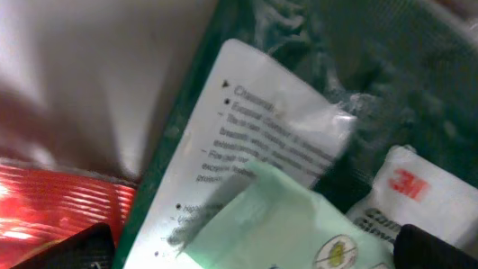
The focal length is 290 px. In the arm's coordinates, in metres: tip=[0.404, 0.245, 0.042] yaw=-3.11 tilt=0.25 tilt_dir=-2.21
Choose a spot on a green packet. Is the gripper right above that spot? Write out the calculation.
Green packet: pixel (322, 92)
Where the gripper would land: (248, 240)
Gap right in the image ≈ 0.023 m
Gap up in the image ≈ 0.048 m
Image right, in the arm's axes = (cos(yaw), sin(yaw)) = (cos(-3.11), sin(-3.11)) = (-1.000, -0.032)
Image up, in the arm's axes = (-sin(yaw), cos(yaw)) = (0.032, -1.000)
Move = gap right * image right + gap up * image up = 0.023 * (-1.000, -0.032) + 0.048 * (0.032, -1.000) = (-0.021, -0.049) m
Target = tip + move = (0.404, 0.245) + (-0.021, -0.049) = (0.383, 0.196) m
Distance to move = sqrt((-0.021)^2 + (-0.049)^2) = 0.053 m
Lined up (within 0.02 m)? 0.053 >= 0.02, so no
